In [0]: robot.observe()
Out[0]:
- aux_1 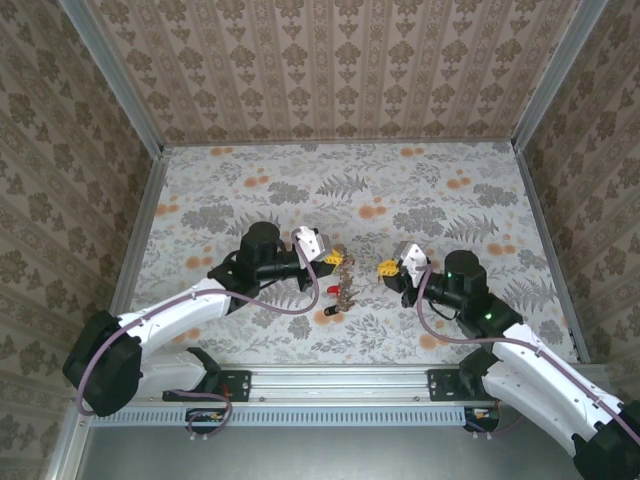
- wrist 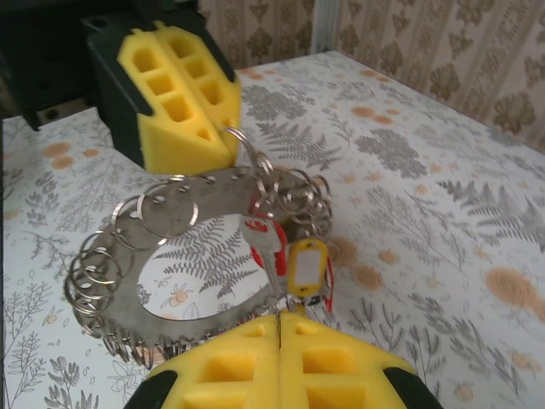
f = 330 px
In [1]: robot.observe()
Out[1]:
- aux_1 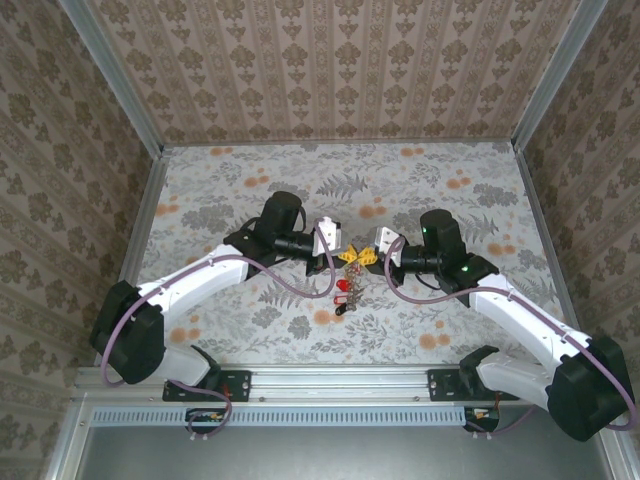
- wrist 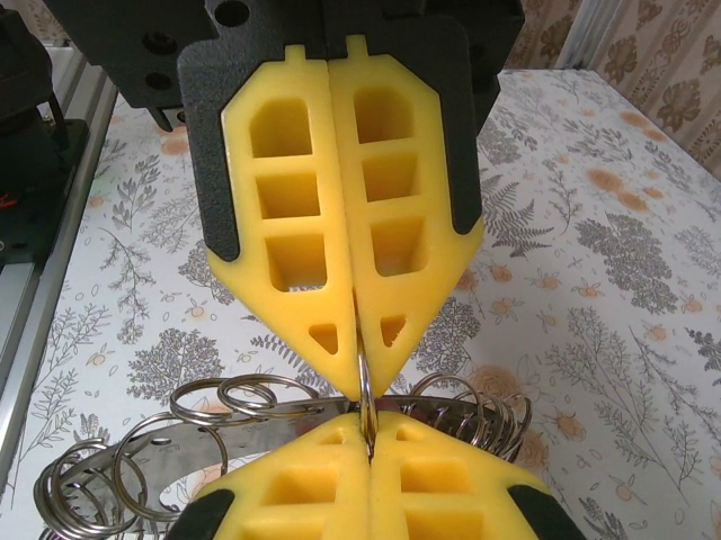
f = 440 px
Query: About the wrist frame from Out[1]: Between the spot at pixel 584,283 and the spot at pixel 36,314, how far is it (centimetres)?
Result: 44.8 cm
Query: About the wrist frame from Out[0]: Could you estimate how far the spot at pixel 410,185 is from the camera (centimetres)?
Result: 44.3 cm
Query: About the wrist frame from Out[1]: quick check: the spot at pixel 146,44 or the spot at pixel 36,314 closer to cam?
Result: the spot at pixel 146,44
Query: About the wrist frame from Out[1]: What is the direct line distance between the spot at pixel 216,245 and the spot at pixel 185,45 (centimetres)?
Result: 4.9 cm
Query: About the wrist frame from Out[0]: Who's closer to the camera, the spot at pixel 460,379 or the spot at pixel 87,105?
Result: the spot at pixel 87,105
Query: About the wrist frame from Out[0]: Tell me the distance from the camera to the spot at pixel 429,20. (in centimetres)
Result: 62.5 cm
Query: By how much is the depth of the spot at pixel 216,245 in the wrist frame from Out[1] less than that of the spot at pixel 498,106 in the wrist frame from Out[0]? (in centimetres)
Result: 49.0 cm
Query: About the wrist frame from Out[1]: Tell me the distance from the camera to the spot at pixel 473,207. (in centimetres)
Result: 8.4 cm
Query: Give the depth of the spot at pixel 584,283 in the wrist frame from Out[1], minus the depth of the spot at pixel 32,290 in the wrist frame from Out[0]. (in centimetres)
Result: 7.9 cm
